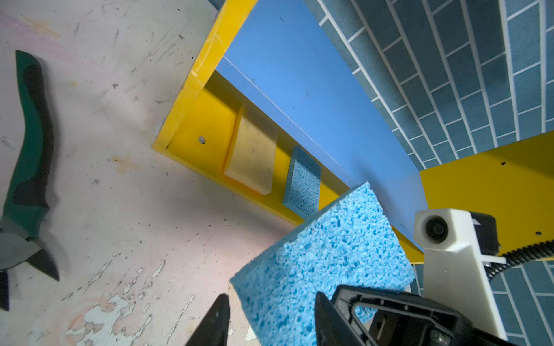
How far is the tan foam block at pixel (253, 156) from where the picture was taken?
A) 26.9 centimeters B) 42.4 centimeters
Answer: A
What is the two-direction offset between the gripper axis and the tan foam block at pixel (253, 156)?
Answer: left 1.9 centimeters, up 0.4 centimeters
